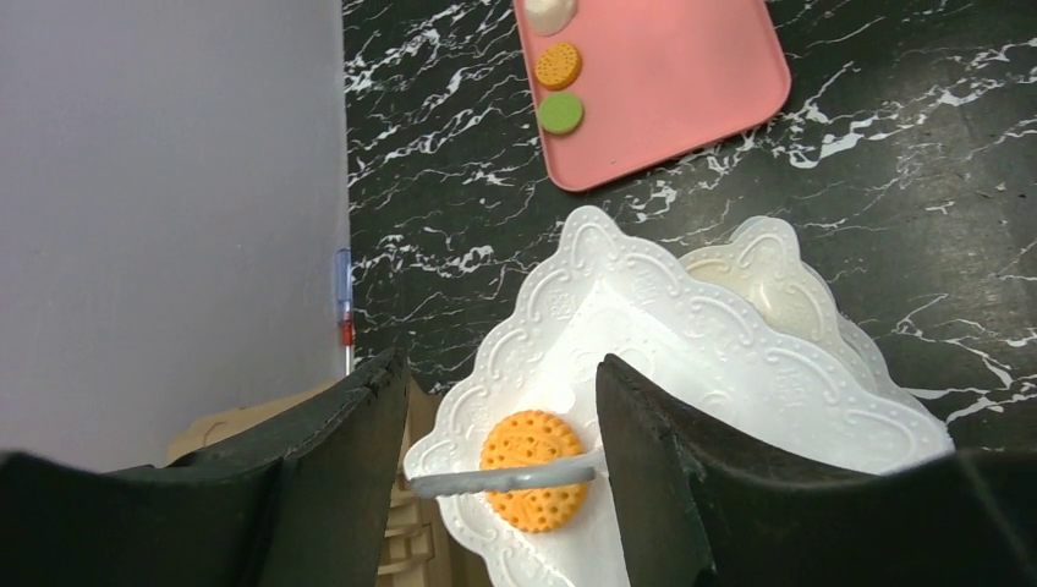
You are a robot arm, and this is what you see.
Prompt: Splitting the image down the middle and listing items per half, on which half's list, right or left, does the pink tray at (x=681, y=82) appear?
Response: right

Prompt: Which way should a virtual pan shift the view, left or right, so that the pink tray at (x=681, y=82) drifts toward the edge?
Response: left

